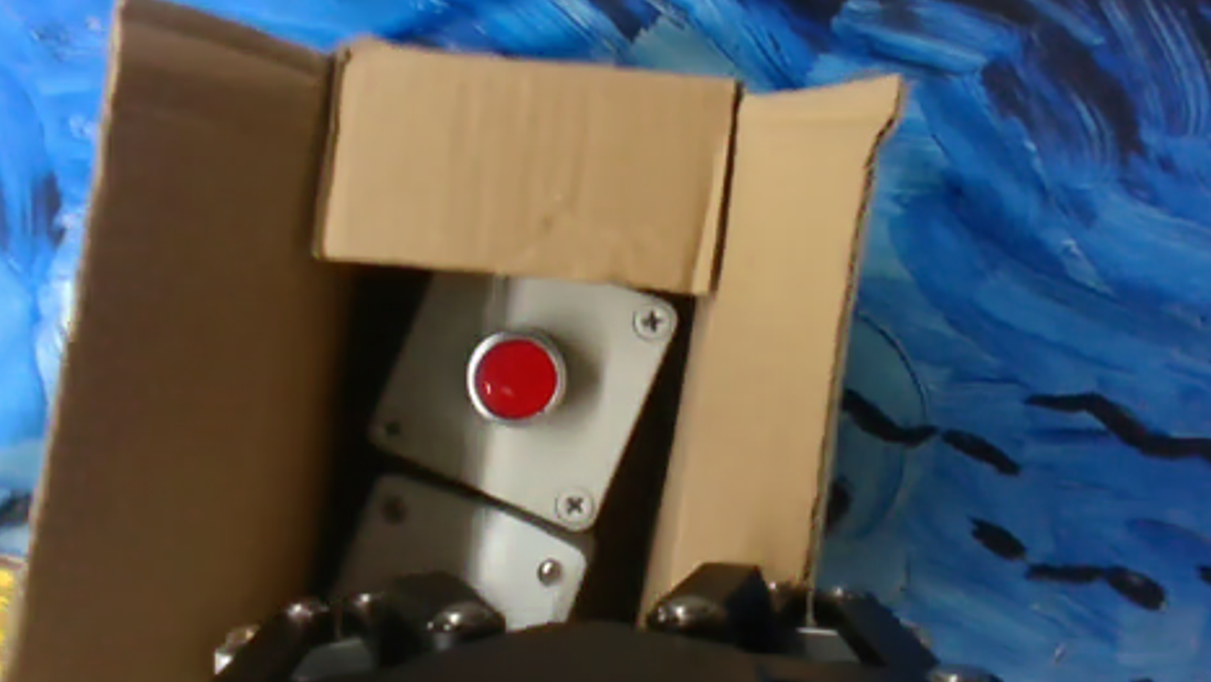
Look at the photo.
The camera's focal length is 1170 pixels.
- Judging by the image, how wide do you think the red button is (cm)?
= 2.8
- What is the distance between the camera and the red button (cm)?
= 33.6
